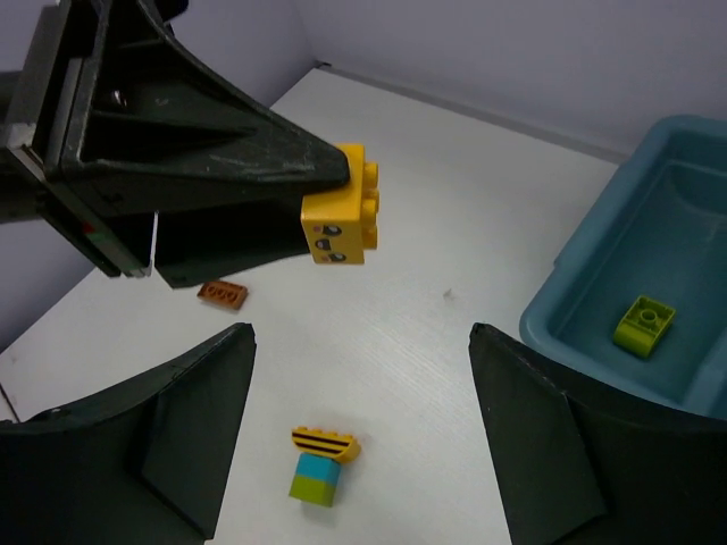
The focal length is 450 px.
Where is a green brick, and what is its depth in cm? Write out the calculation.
Pixel: (307, 488)
Opposite edges: (292, 485), (333, 497)
Size in pixels = √((333 − 292)² + (497 − 485)²) = 43 px
Physical size ≈ 3.8 cm
Distance from the camera = focal length × physical size ÷ size in pixels = 450 × 3.8 ÷ 43 = 39.8 cm
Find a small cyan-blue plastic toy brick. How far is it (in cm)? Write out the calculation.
Pixel: (319, 468)
Opposite edges: (299, 462), (338, 474)
Size in pixels = √((338 − 299)² + (474 − 462)²) = 41 px
Physical size ≈ 3.8 cm
Distance from the camera = focal length × physical size ÷ size in pixels = 450 × 3.8 ÷ 41 = 41.7 cm
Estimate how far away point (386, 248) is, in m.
0.556
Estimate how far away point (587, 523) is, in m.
0.071
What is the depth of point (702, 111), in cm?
45.3
